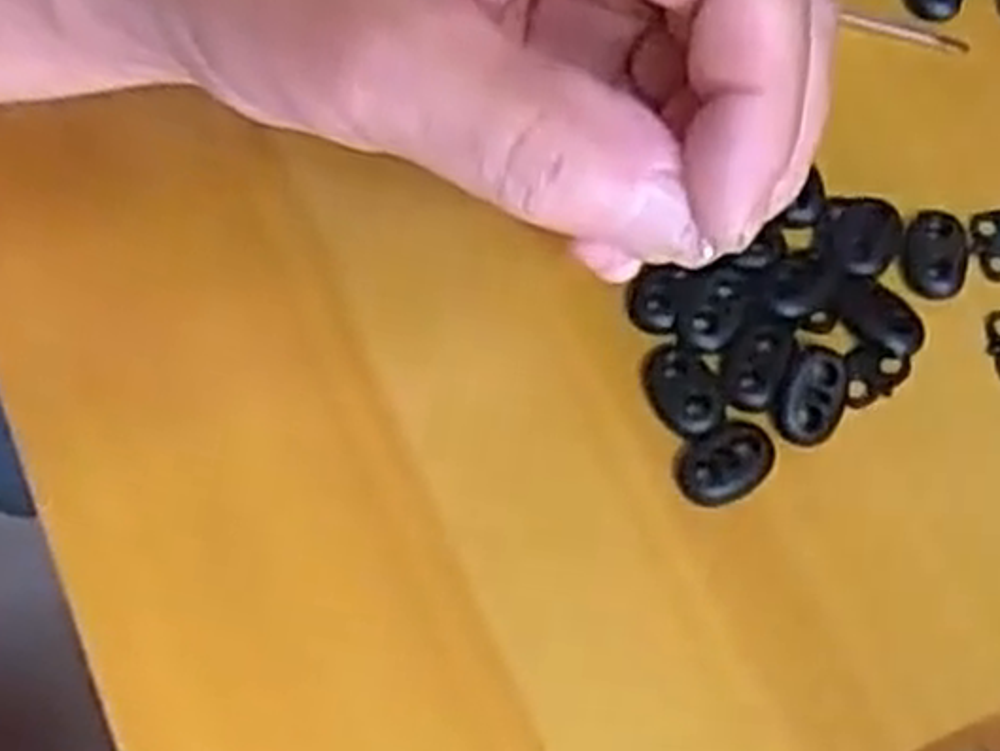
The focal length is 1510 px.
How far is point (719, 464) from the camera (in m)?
0.321
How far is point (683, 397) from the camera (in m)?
0.328
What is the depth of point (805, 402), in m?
0.326
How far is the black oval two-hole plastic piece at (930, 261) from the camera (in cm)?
34.7
